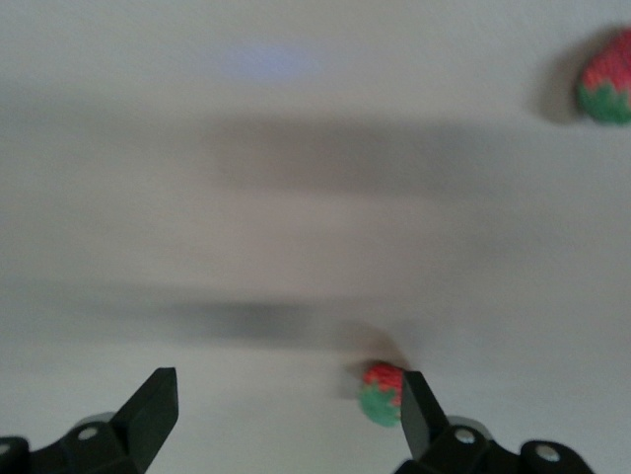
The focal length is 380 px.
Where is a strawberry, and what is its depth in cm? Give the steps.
Location: (380, 394)
Edges: (378, 423), (383, 362)
Size in the image = sqrt((383 - 378)^2 + (423 - 362)^2) = 61 px
True size ≈ 3.3 cm
Distance from the camera = focal length * true size / size in the image = 380 * 3.3 / 61 = 20.6 cm
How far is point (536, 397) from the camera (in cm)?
25.1
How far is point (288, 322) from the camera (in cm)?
20.7
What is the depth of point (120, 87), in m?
0.149
